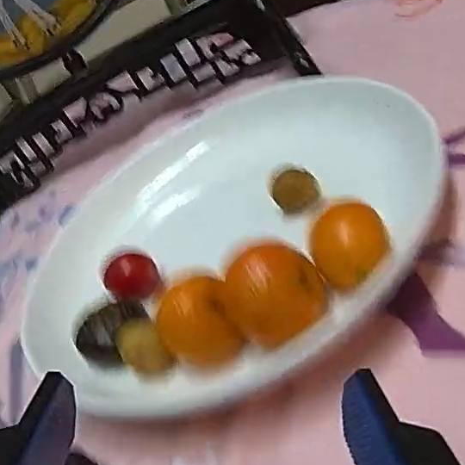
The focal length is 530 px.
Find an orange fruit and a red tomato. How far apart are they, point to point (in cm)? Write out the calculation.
Orange fruit: pixel (274, 288), depth ≈ 20.4 cm
Red tomato: pixel (131, 276), depth ≈ 28.9 cm
Difference across the image ≈ 6.8 cm
Depth difference = 28.9 - 20.4 = 8.5 cm
Distance = √(difference across the image² + depth difference²) = √(6.8² + 8.5²) = 10.9 cm
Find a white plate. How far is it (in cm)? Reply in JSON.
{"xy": [188, 199], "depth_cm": 36.7}
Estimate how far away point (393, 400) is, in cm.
18.8
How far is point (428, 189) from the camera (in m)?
0.214
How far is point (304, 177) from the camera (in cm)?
28.1
